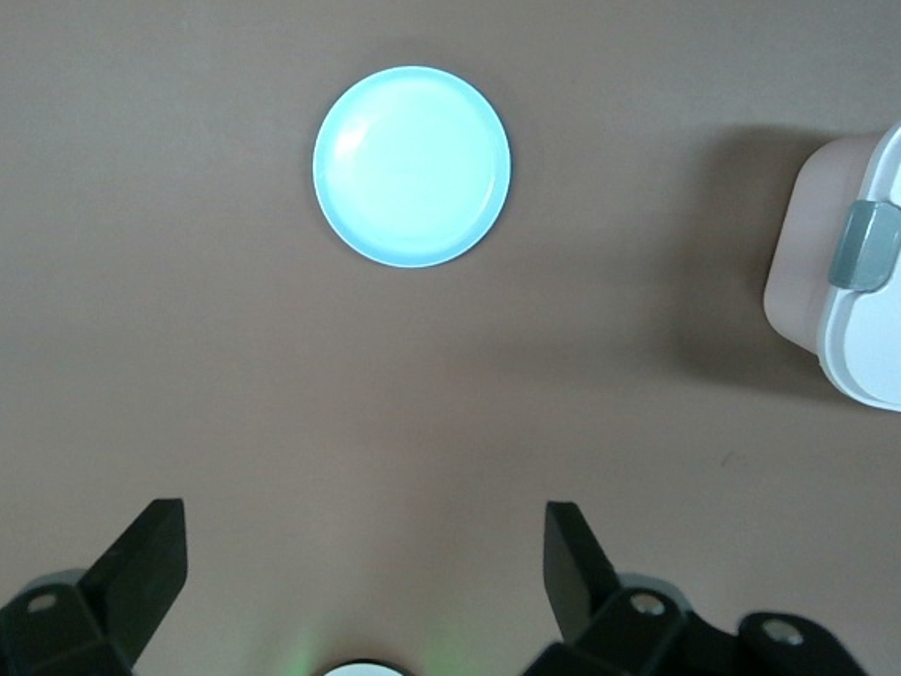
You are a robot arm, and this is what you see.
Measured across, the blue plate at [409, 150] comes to 18.5 centimetres.
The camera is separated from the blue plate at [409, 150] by 57.9 centimetres.
